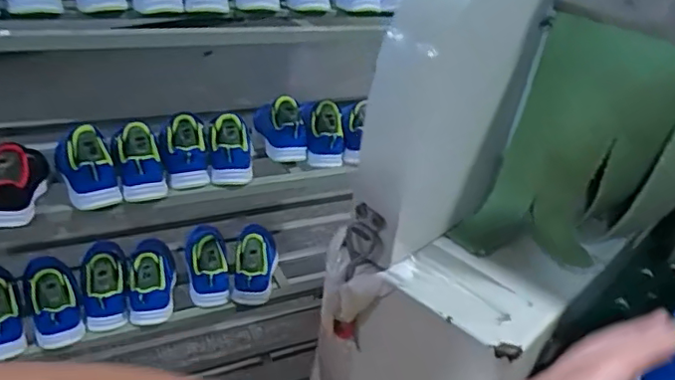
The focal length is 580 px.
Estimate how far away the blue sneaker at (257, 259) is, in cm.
103.4
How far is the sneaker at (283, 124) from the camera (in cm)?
98.4
